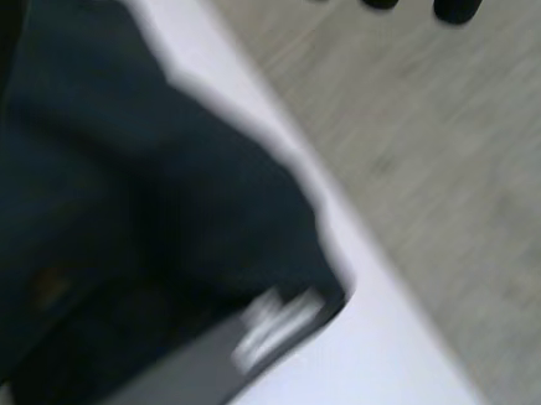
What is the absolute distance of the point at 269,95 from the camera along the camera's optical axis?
0.68 m

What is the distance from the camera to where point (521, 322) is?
0.59m

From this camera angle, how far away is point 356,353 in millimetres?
462

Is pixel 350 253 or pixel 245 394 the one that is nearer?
pixel 245 394

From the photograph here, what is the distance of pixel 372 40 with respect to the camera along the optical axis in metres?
0.62

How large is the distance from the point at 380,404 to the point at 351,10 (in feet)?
1.50

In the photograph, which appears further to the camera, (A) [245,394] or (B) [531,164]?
(B) [531,164]

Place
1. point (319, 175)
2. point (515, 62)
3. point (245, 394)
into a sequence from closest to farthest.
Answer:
point (245, 394)
point (515, 62)
point (319, 175)

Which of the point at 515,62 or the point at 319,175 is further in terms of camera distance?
the point at 319,175

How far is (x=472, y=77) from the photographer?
570 millimetres

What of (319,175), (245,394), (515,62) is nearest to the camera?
(245,394)

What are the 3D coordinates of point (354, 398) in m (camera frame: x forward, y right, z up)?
(0.421, 0.068, -0.161)

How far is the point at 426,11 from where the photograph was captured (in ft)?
1.91

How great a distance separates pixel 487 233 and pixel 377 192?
0.13 m

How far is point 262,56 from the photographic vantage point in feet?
2.27

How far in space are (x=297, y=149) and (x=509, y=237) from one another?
0.27 meters

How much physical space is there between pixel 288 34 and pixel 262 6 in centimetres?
5.9

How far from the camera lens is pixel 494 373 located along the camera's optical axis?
24.00 inches

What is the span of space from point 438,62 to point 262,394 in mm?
435

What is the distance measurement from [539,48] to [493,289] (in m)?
0.27

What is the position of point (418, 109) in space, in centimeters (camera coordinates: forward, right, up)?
(60.3, 18.0, 11.4)

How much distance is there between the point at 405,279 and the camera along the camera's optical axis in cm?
64.3

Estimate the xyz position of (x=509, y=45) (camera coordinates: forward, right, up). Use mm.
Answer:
(547, 264, 175)
